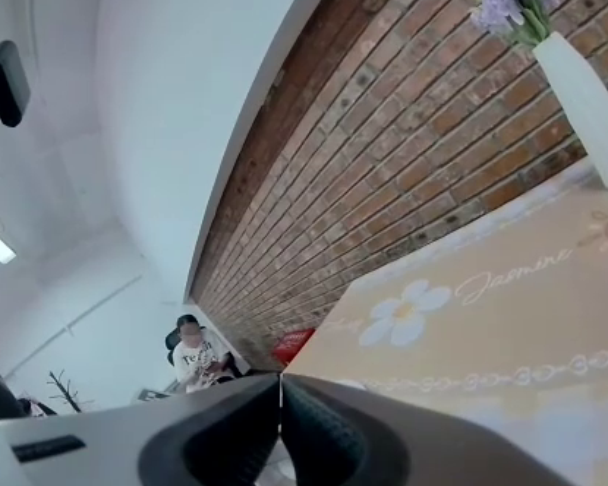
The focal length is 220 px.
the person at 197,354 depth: 158.6 centimeters
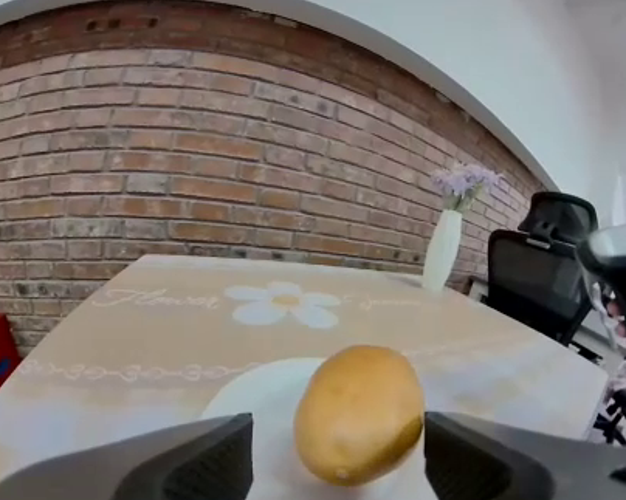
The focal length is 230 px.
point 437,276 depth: 54.9 centimeters
